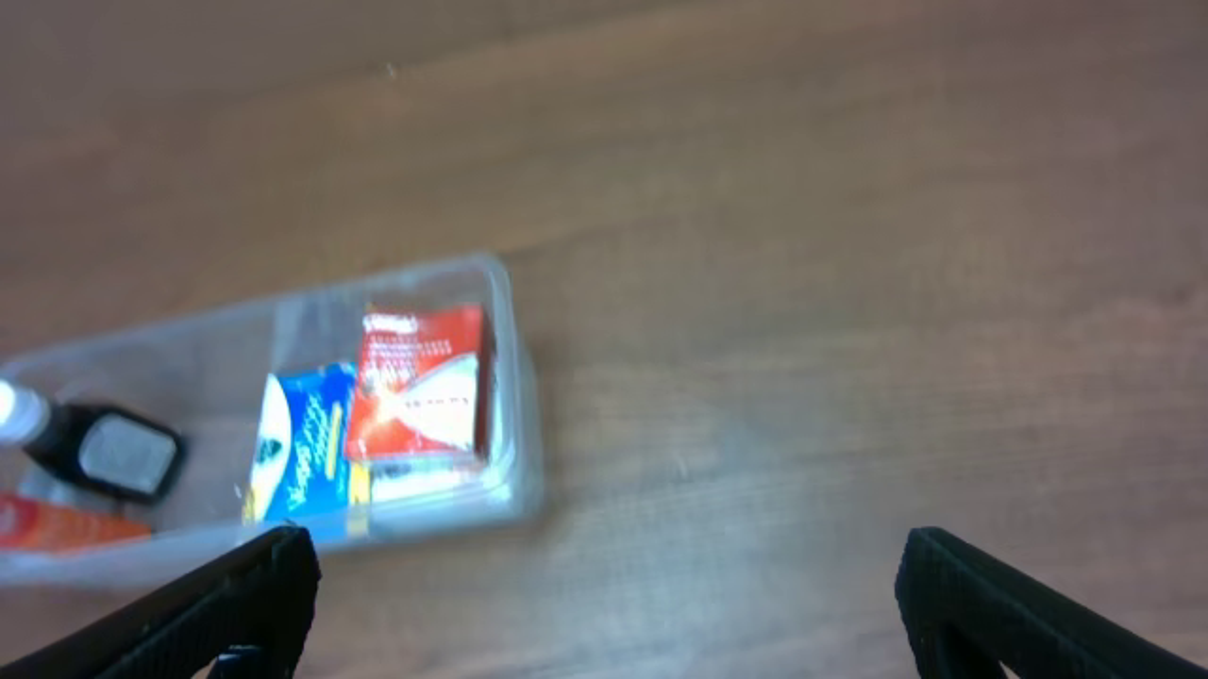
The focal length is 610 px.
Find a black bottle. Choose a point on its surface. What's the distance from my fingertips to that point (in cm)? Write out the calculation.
Where the fingertips would meet: pixel (597, 561), depth ~ 9.5 cm
Black bottle: pixel (102, 449), depth ~ 36.9 cm
Forward = object depth - fingertip depth = 36.9 - 9.5 = 27.4 cm
Right of the fingertips ~ -30.2 cm
Down from the fingertips ~ 3.4 cm
Straight-line distance = sqrt(forward**2 + right**2 + down**2) = sqrt(27.4**2 + (-30.2)**2 + 3.4**2) = 40.9 cm
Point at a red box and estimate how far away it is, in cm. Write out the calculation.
Pixel: (418, 417)
Opposite edges: (357, 383), (487, 383)
Size in pixels = 487 - 357 = 130 px
Actual size ~ 7.1 cm
Depth = focal length * actual size / size in pixels = 610 * 7.1 / 130 = 33.3 cm
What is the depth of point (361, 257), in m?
0.49
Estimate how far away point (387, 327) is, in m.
0.35
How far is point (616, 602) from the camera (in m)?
0.33
